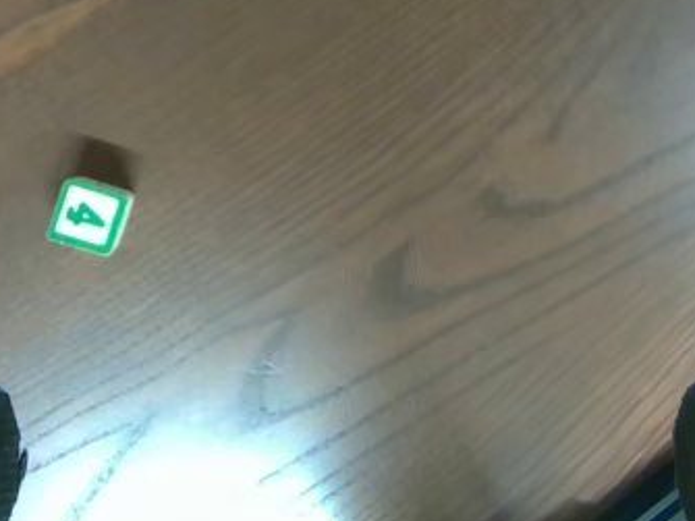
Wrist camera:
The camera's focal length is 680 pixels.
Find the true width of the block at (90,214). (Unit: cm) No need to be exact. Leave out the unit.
3
